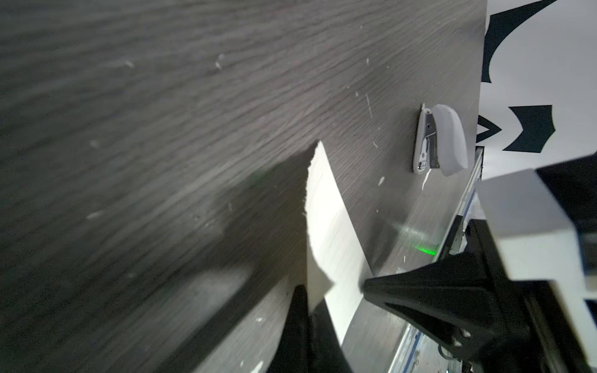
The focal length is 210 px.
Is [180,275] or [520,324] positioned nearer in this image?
[180,275]

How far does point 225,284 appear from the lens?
8.2 centimetres

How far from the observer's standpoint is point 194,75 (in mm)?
64

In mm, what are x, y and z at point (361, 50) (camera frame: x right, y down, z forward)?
(32, -68, 118)

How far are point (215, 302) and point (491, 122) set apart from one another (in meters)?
0.621

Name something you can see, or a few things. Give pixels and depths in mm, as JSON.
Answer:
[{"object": "slip", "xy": [329, 232], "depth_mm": 122}, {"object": "grey stapler", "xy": [442, 142], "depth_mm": 184}]

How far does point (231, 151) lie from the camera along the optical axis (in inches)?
2.96

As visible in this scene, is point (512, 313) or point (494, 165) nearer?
point (512, 313)

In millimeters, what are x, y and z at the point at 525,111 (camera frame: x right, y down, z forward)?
(450, -130, 423)

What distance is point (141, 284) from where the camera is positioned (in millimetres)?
63

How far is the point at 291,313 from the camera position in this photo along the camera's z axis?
0.075 metres

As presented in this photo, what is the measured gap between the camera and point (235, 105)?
0.241ft

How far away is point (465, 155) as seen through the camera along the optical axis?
18.2 cm

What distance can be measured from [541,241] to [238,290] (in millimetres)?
115

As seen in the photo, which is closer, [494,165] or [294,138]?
[294,138]

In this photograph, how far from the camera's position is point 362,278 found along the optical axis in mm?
161

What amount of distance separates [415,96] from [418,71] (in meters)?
0.019
